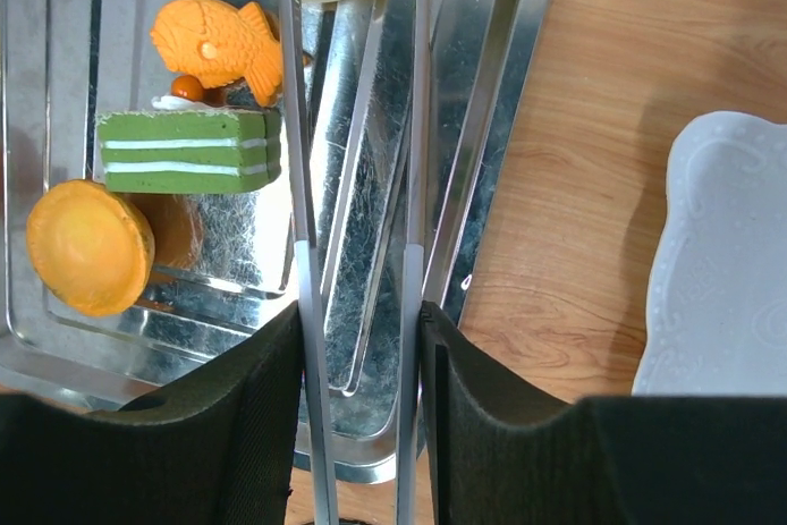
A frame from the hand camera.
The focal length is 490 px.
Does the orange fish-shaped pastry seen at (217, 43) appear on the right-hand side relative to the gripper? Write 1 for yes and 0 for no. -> 0
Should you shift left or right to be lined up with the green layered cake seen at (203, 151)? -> Left
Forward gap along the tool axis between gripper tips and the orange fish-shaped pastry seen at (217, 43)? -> Roughly 11.2 centimetres
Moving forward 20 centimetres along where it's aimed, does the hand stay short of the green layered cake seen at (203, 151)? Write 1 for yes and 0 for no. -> 0
